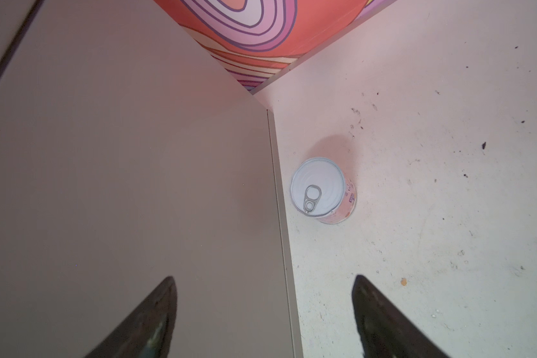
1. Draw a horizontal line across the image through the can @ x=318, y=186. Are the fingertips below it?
yes
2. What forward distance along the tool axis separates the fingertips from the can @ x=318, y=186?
17.3 centimeters
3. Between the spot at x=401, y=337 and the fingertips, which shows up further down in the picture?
the spot at x=401, y=337
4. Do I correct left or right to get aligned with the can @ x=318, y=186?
right
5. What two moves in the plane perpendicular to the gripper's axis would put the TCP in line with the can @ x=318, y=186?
right: 7.7 centimeters, down: 6.1 centimeters
